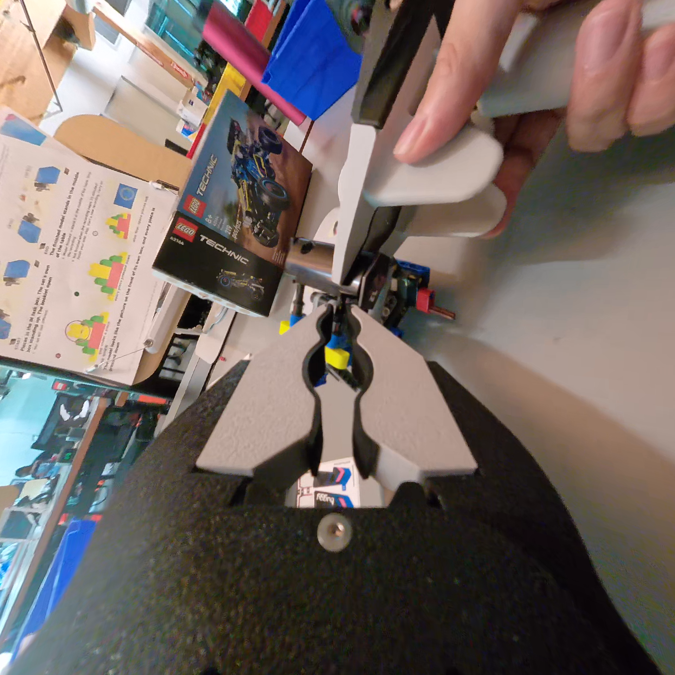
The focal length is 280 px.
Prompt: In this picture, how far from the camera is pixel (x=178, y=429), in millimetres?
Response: 73 millimetres.

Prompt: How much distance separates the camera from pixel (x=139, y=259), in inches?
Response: 15.7 inches.

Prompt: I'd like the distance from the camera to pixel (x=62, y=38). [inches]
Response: 186.3 inches.

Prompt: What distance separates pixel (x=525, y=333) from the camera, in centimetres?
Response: 14.0 centimetres.

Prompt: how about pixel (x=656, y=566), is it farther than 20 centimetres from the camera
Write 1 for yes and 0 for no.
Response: 0

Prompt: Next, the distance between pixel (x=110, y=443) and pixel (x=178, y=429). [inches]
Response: 84.2 inches.

